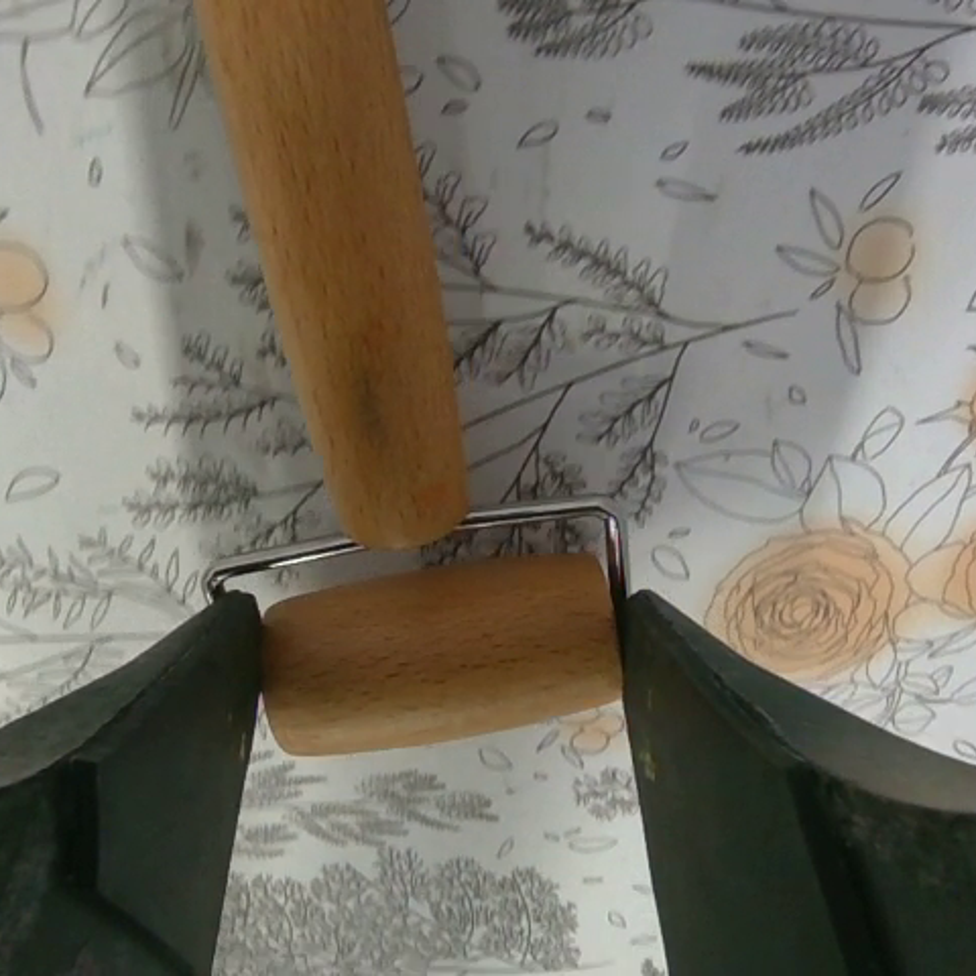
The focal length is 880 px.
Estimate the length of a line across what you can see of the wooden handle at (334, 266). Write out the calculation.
Real size ≈ 2.3 cm
Opposite edges: (267, 282), (432, 245)
Size in pixels = √((432 − 267)² + (282 − 245)²) = 169 px
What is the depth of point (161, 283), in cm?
14.0
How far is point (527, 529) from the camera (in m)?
0.17
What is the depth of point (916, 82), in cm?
12.4
